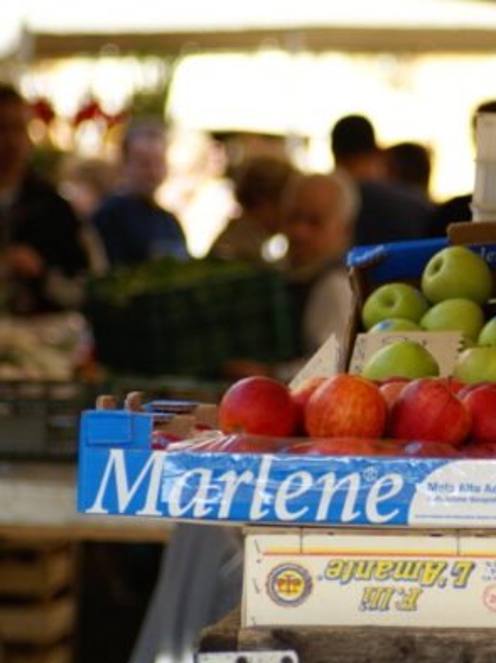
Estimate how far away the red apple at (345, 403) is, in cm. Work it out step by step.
Edge pixels: (304, 407), (387, 407)
Real size ≈ 8.5 cm
Size in the image = 387 - 304 = 83 px
Focal length ≈ 5430 px
Depth = focal length × real size / size in the image = 5430 × 8.5 / 83 = 556.1 cm
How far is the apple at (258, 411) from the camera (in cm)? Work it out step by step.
Edge pixels: (218, 409), (298, 409)
Real size ≈ 8.2 cm
Size in the image = 298 - 218 = 80 px
Depth = focal length × real size / size in the image = 5430 × 8.2 / 80 = 556.6 cm
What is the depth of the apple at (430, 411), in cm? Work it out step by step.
Edge pixels: (390, 416), (470, 416)
Real size ≈ 8.1 cm
Size in the image = 470 - 390 = 80 px
Depth = focal length × real size / size in the image = 5430 × 8.1 / 80 = 549.8 cm
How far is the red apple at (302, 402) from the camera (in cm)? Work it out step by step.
Edge pixels: (323, 376), (300, 432)
Real size ≈ 6.3 cm
Size in the image = √((323 - 300)² + (432 - 376)²) = 61 px
Depth = focal length × real size / size in the image = 5430 × 6.3 / 61 = 560.8 cm
